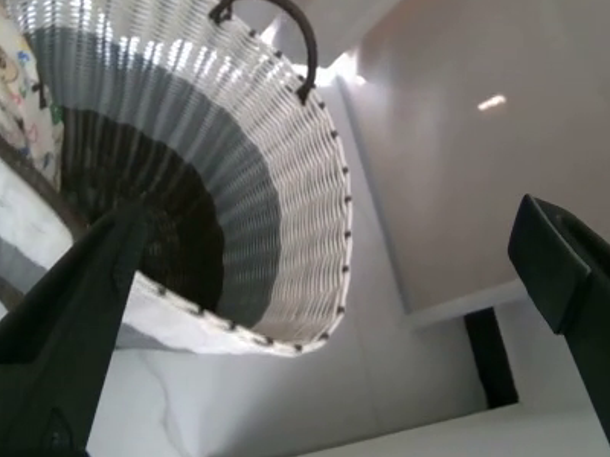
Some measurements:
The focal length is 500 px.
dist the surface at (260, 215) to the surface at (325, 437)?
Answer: Looks like 0.506 m.
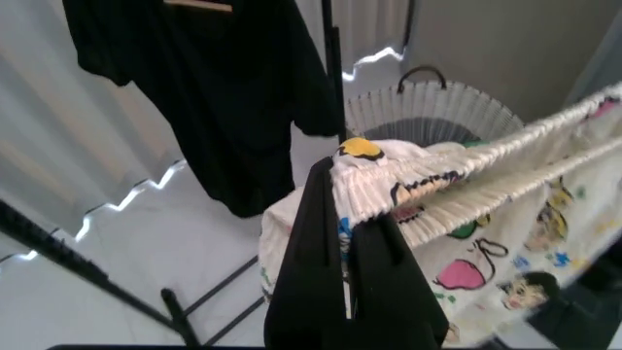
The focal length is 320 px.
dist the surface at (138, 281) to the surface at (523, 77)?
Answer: Looks like 1.805 m.
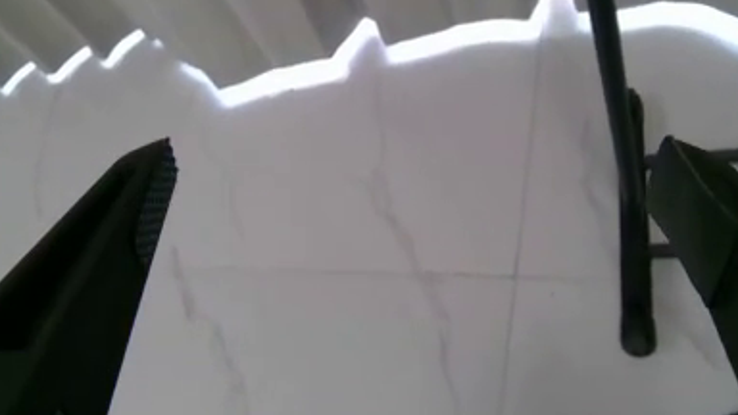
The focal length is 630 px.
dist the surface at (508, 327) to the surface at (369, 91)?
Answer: Looks like 0.521 m.
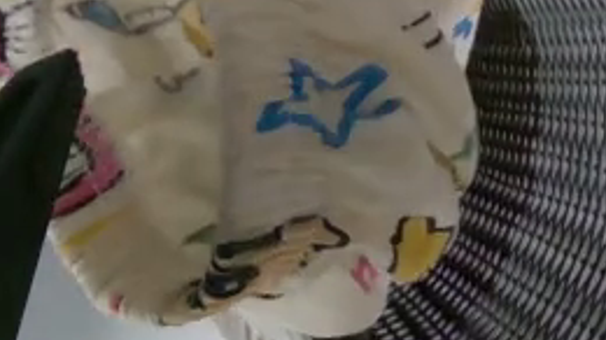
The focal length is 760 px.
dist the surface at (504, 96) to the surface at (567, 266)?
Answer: Looks like 0.144 m.
